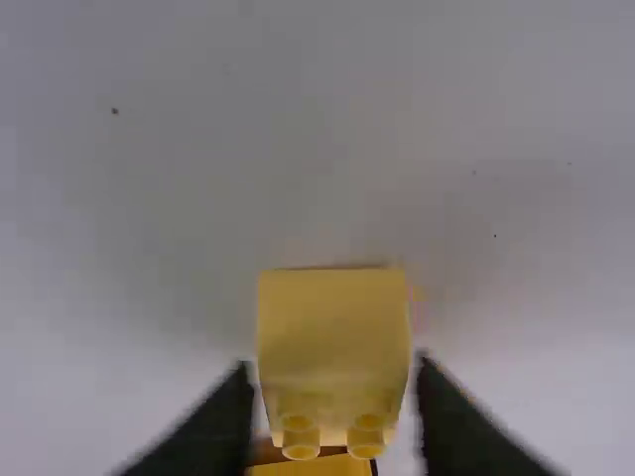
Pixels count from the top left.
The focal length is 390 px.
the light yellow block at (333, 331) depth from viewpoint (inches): 3
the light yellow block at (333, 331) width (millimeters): 31
